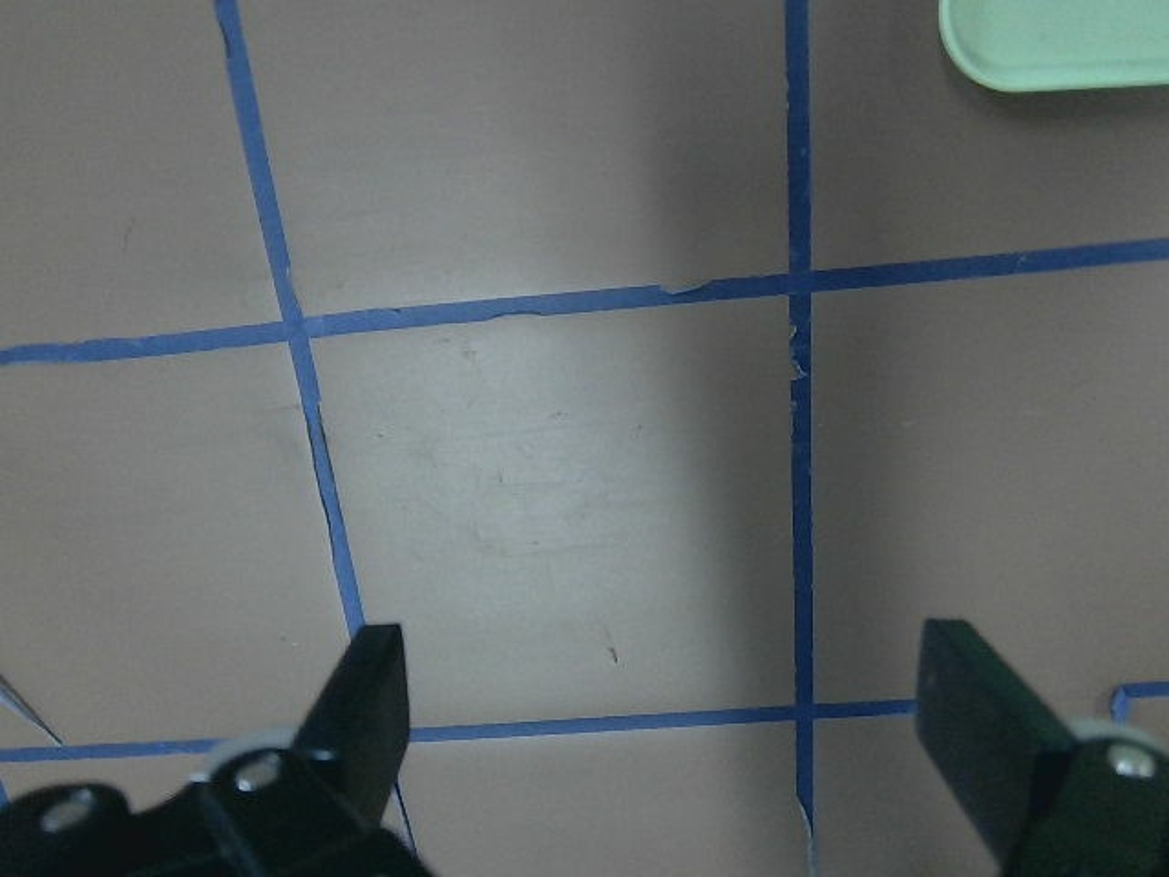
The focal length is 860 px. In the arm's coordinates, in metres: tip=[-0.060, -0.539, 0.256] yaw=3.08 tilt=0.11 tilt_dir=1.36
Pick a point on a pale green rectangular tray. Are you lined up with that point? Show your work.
Pale green rectangular tray: pixel (1009, 44)
Going straight down, the gripper lands at: (644, 346)
Offset right in the picture ≈ 0.154 m
Offset up in the picture ≈ 0.128 m
Picture right, in the arm's axes = (cos(yaw), sin(yaw)) = (cos(3.08), sin(3.08)) = (-0.998, 0.062)
Picture up, in the arm's axes = (-sin(yaw), cos(yaw)) = (-0.062, -0.998)
Move = offset right × picture right + offset up × picture up = 0.154 × (-0.998, 0.062) + 0.128 × (-0.062, -0.998) = (-0.162, -0.118) m
New position = tip + move = (-0.060, -0.539) + (-0.162, -0.118) = (-0.222, -0.657) m
Length of the move = √((-0.162)² + (-0.118)²) = 0.200 m
Lined up (within 0.02 m)? 0.200 ≥ 0.02, so no
